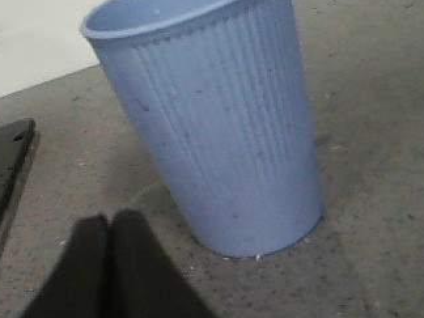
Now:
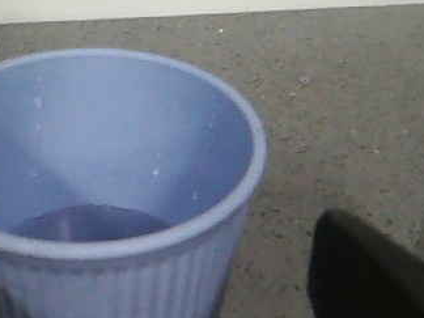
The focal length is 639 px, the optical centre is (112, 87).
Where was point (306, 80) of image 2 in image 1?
[409, 3]
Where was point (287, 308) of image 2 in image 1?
[397, 133]
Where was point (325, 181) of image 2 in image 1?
out of view
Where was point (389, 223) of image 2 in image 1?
out of view
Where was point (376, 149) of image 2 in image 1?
out of view
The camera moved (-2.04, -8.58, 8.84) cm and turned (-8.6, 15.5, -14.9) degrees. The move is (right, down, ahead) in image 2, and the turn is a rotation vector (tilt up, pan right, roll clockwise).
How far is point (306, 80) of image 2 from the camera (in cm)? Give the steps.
Match in image 1: (409, 3)
Lens distortion: small
Without the rotation = (409, 3) rotated by (8.6, -15.5, 14.9) degrees = (246, -31)
Disparity in y = -31 - 80 = -111 px
Pixels from centre = -31 - 87 = -118 px
Depth = (focal length * move down - pixels from centre * move ahead) / disparity = (639 * (-8.58) - (-118) * 8.84) / (-111) = (-5482.62 - (-1043.12)) / (-111) = -4439.5 / (-111) = 40.0 cm
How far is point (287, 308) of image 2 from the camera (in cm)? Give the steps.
Match in image 1: (397, 133)
Lens distortion: small
Without the rotation = (397, 133) rotated by (8.6, -15.5, 14.9) degrees = (201, 82)
Disparity in y = 82 - 308 = -226 px
Pixels from centre = 82 - 87 = -5 px
Depth = (focal length * move down - pixels from centre * move ahead) / disparity = (639 * (-8.58) - (-5) * 8.84) / (-226) = (-5482.62 - (-44.2)) / (-226) = -5438.42 / (-226) = 24.1 cm
